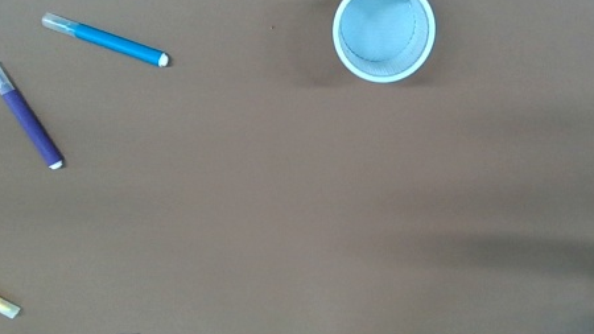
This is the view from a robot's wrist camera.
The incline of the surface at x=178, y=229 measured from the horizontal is 0 deg.
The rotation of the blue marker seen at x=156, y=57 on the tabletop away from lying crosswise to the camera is 18 deg.
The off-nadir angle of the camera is 20 deg.
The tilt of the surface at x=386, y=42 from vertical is 84 deg.
